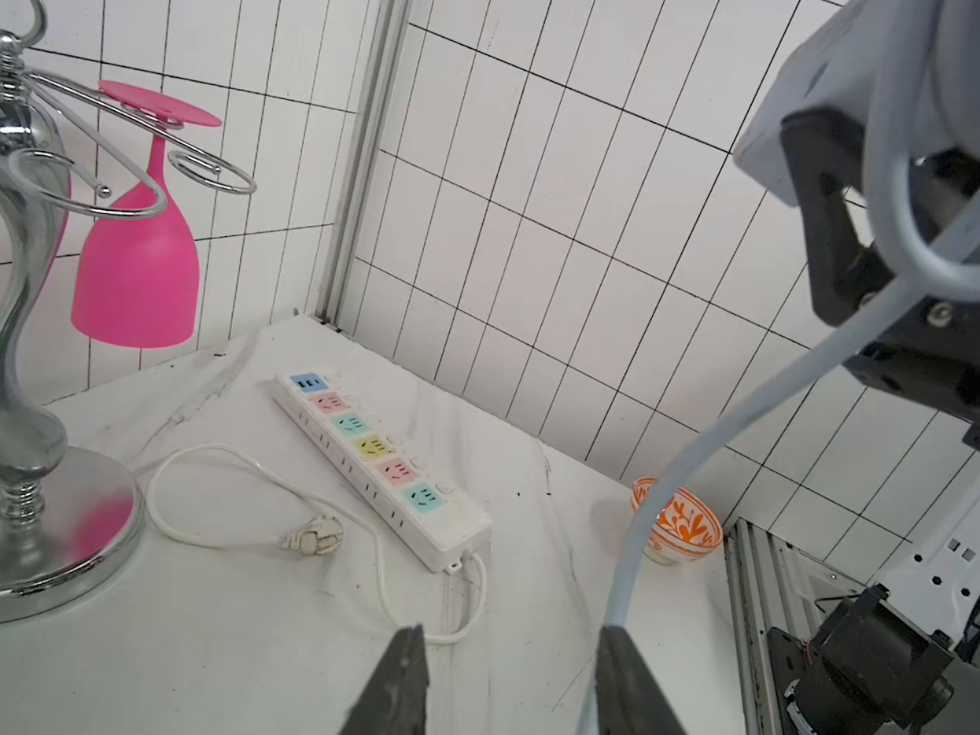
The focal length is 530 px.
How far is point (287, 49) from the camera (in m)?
0.592
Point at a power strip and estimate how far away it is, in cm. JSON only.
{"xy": [424, 507], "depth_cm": 51.5}
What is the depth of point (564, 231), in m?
0.727
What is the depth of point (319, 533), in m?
0.470
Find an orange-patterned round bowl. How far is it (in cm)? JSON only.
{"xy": [687, 533], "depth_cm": 64.6}
